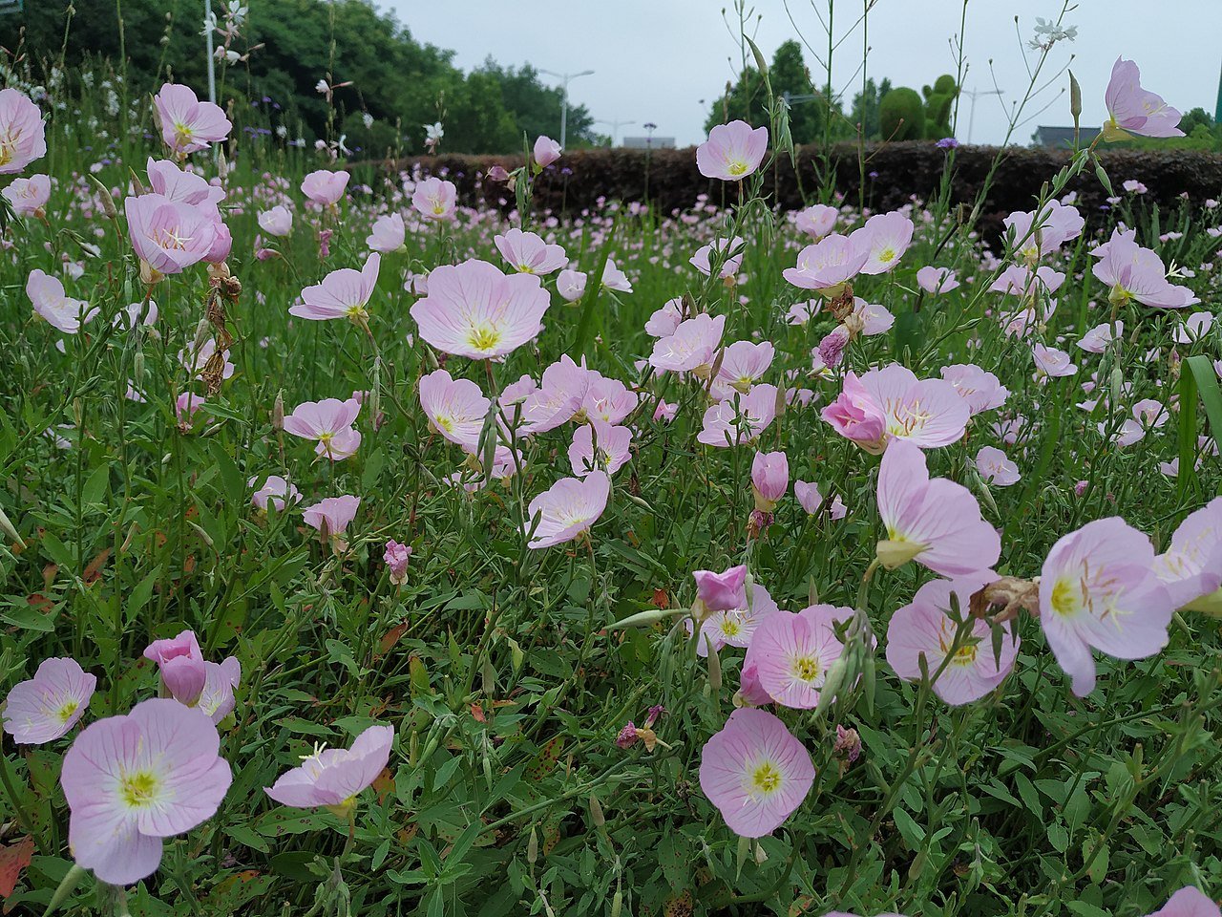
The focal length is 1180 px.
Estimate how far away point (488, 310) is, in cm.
38.7
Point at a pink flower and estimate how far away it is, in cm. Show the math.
Position in the image: (140, 786)
Edges: (79, 864), (200, 711)
Span in pixels = sqrt((200 - 79)**2 + (864 - 711)**2) = 195 px
True span ~ 5.5 cm
Depth = focal length * true span / span in pixels = 1180 * 5.5 / 195 = 33.3 cm
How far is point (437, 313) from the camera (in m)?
0.383
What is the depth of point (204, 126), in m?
0.440
